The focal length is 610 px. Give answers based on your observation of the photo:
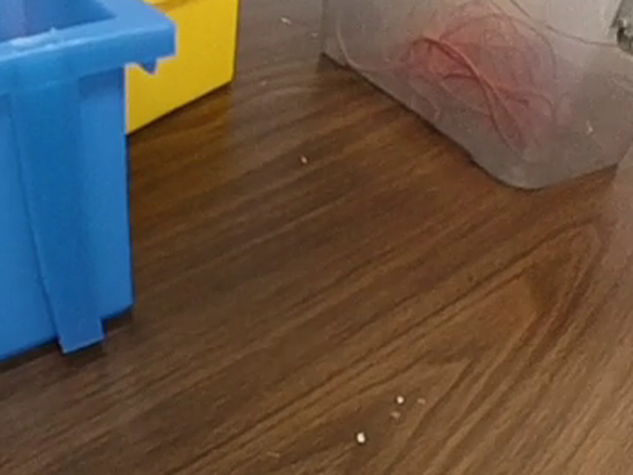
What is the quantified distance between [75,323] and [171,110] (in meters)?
0.175

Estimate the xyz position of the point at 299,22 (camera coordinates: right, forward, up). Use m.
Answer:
(-0.012, 0.475, 0.173)

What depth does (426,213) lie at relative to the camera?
11.56 inches

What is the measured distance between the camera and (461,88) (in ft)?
1.074

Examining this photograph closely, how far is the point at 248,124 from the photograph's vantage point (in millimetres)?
336

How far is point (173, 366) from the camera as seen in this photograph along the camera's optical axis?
20.2cm

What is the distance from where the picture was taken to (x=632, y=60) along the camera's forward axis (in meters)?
0.282

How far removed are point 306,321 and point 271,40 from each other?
0.907 feet

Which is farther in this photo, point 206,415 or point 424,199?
point 424,199

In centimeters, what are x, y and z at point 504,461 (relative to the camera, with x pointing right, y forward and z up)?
(6.5, 19.1, -7.4)

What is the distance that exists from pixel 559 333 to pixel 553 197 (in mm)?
108

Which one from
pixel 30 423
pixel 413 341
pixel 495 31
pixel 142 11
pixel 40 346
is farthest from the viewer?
pixel 495 31

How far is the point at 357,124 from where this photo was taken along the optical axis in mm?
352

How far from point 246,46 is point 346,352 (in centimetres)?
28.0

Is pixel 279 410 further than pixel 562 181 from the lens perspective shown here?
No

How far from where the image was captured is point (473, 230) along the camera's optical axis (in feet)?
0.950

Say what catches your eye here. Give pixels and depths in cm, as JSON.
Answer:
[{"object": "table", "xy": [497, 441], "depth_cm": 19.7}]

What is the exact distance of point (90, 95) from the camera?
0.150 meters
